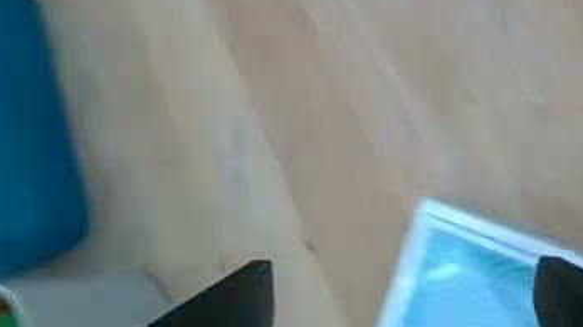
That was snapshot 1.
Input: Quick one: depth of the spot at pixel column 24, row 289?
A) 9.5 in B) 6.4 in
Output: A) 9.5 in
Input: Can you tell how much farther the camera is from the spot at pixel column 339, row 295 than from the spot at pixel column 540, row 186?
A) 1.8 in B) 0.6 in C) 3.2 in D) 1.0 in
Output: A) 1.8 in
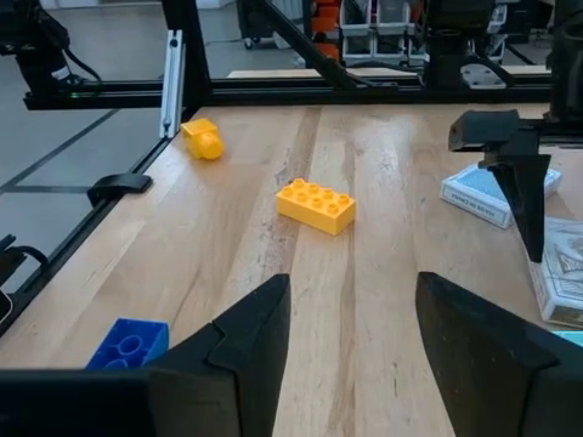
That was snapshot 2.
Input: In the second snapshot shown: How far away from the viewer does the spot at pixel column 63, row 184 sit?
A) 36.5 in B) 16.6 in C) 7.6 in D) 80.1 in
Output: D) 80.1 in
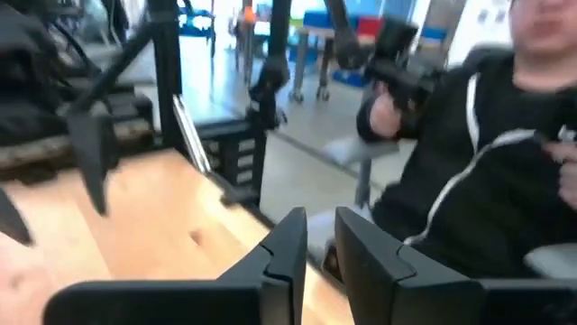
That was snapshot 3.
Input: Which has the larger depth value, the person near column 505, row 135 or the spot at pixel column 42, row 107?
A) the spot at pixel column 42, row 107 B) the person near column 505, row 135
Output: B) the person near column 505, row 135
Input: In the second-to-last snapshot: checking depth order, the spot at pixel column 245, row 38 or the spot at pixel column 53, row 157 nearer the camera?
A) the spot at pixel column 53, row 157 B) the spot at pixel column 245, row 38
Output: A) the spot at pixel column 53, row 157
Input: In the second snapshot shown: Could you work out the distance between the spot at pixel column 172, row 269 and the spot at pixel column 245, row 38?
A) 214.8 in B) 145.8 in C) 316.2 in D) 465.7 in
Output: B) 145.8 in
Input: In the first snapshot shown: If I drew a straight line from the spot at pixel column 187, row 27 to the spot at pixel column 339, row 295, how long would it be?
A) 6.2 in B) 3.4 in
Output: A) 6.2 in
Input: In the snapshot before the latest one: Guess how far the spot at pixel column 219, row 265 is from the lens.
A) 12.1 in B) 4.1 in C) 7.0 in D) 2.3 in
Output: A) 12.1 in
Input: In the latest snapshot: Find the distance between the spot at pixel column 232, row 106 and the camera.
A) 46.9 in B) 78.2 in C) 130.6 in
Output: C) 130.6 in
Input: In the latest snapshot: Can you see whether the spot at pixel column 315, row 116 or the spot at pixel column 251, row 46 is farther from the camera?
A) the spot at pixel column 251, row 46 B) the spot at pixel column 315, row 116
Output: A) the spot at pixel column 251, row 46
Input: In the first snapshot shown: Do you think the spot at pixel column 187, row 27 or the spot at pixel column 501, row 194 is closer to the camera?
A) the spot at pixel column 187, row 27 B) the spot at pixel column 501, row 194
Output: B) the spot at pixel column 501, row 194
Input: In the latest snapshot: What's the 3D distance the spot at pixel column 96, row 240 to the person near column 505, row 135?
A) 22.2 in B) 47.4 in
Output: A) 22.2 in
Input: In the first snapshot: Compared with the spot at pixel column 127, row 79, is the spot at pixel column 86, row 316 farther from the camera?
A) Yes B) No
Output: B) No
